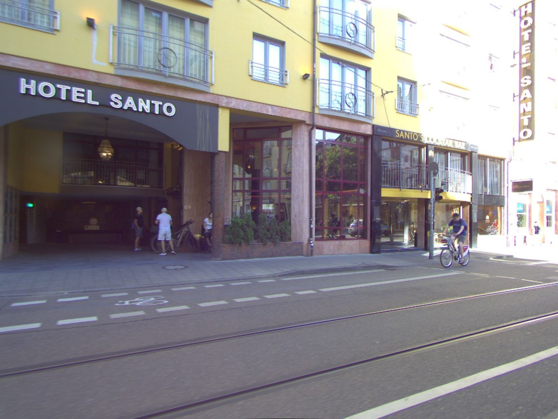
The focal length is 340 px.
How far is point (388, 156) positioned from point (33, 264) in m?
13.9

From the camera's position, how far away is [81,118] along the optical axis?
13.9 meters

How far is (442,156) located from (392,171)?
373 cm

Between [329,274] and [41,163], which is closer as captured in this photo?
[329,274]

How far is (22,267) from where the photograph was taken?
29.9ft

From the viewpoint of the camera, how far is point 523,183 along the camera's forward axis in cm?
1913

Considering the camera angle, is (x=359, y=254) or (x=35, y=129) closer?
(x=359, y=254)

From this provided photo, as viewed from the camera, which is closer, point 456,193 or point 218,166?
point 218,166

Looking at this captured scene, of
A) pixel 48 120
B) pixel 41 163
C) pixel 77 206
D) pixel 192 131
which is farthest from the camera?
pixel 77 206

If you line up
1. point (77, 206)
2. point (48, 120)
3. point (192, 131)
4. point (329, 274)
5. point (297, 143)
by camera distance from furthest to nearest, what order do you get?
point (77, 206) → point (48, 120) → point (297, 143) → point (192, 131) → point (329, 274)

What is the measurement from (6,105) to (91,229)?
23427mm

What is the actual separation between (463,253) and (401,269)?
3.27 meters

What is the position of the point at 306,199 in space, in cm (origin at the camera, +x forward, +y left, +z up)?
(1311, -105, 38)

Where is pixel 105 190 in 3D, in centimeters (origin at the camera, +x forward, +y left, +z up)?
(1562, 778, 84)

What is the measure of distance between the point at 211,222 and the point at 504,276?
32.6 feet

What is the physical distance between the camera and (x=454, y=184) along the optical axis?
1658 centimetres

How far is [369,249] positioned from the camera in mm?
14685

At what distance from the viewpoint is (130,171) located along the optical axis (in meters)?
17.7

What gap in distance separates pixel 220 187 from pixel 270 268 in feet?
10.8

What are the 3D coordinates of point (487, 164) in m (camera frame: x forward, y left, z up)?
(19.45, -11.95, 2.47)

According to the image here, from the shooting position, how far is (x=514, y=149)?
2043 centimetres

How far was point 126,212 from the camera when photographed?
26.4 m

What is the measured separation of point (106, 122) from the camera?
1432 cm
